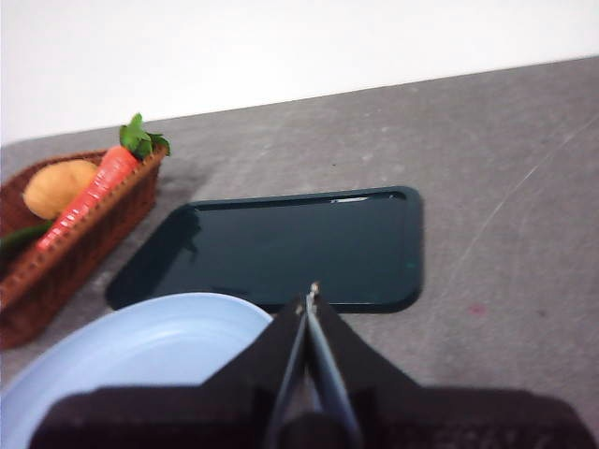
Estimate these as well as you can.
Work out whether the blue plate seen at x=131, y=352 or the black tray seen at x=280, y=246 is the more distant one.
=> the black tray
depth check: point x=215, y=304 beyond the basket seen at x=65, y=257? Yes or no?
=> no
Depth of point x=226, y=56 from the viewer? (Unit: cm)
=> 72 cm
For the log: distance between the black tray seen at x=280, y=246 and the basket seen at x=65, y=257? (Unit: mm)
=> 178 mm
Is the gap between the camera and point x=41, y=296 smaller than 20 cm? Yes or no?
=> no
